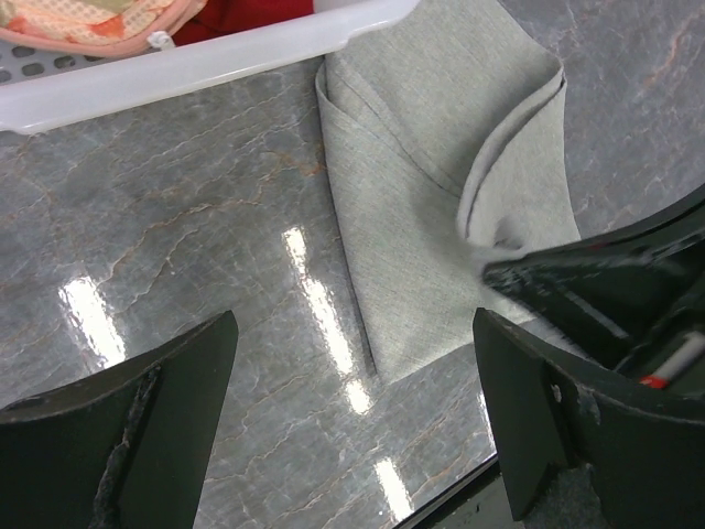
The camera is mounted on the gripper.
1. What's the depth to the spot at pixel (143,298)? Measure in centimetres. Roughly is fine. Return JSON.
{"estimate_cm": 27}
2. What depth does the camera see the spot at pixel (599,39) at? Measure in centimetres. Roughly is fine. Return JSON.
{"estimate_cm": 42}
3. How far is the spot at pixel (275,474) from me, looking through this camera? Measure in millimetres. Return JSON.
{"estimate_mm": 313}
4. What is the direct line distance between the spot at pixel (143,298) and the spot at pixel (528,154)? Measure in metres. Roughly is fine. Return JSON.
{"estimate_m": 0.33}
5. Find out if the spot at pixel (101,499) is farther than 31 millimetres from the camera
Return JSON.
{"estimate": true}
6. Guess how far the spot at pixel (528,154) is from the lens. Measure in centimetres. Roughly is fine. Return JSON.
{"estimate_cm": 38}
